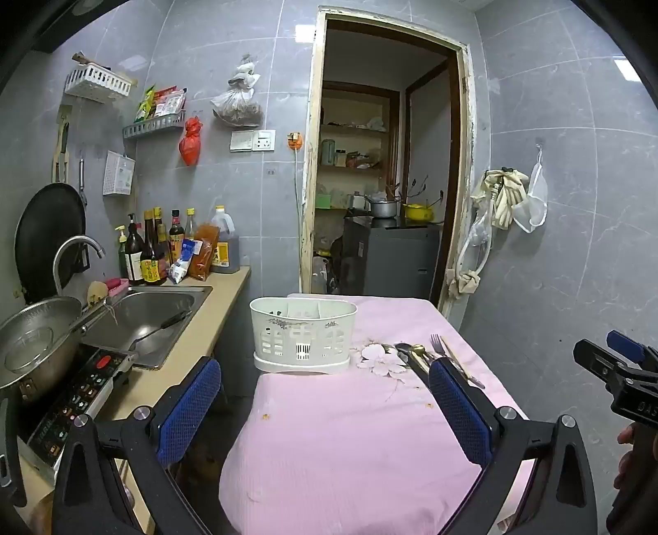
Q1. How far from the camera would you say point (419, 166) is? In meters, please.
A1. Approx. 1.687 m.

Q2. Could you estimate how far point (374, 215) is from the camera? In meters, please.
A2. Approx. 1.674 m.

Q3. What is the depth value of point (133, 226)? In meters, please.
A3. Approx. 0.692 m.

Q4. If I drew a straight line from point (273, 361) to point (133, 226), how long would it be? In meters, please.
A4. Approx. 0.727 m.

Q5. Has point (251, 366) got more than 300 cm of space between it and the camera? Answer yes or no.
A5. No.

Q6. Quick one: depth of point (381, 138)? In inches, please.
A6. Approx. 79.3 in.

